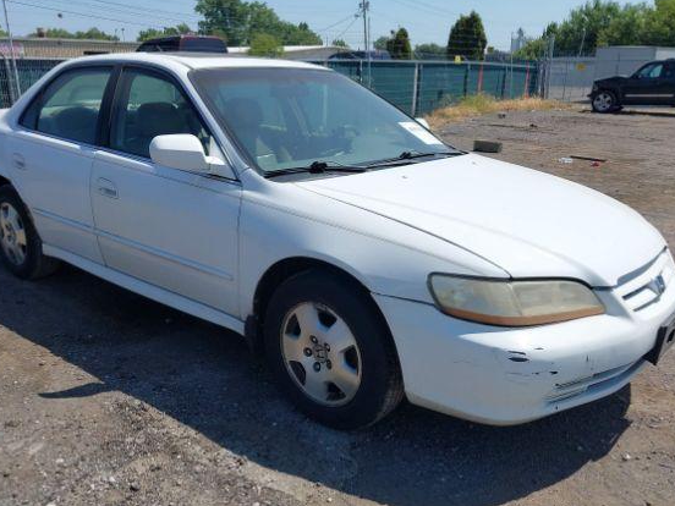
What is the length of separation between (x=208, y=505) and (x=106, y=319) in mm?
2088

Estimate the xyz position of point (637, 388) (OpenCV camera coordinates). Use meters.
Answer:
(1.57, 0.71, 3.54)

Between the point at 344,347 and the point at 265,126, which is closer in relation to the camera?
the point at 344,347

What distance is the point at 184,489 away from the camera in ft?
8.80

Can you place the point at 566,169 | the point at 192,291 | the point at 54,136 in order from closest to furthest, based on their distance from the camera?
1. the point at 192,291
2. the point at 54,136
3. the point at 566,169

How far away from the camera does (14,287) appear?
4.86 meters

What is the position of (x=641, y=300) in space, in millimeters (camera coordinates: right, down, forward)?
(1290, 200, 2877)

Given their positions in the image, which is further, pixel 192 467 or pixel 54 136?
pixel 54 136

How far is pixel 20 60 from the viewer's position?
10.3 metres

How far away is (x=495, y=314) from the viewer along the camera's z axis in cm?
254

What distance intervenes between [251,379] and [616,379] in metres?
1.80

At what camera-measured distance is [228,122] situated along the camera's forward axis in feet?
11.4

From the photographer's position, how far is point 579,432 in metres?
3.12

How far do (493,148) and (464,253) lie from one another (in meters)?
2.62

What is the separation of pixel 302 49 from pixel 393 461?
6777 centimetres

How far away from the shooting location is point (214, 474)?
2.78 m

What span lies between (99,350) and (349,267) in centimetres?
187

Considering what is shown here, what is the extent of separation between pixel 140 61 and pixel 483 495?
9.93 ft

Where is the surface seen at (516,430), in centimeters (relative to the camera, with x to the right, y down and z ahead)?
(83, 82, 314)

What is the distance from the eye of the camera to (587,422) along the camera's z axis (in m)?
3.20

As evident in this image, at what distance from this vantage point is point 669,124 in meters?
19.9

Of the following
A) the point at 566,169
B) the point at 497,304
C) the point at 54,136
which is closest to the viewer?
the point at 497,304

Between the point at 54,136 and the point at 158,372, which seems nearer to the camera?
the point at 158,372
